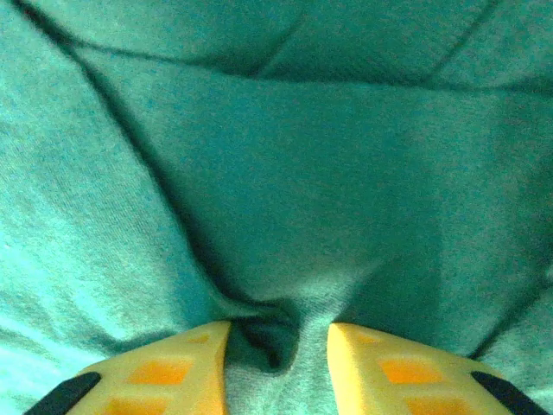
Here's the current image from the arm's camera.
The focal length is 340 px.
The separation between the fingertips and the cloth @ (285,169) measures five centimetres.
